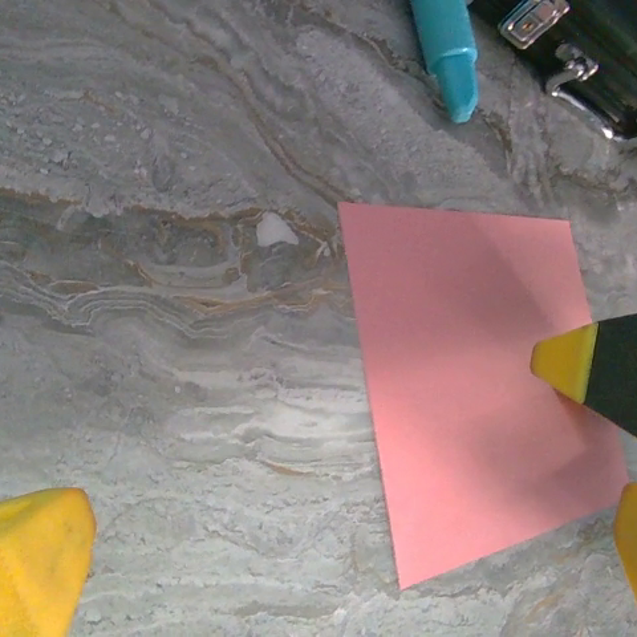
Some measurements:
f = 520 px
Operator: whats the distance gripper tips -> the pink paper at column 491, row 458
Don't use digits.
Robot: nine inches
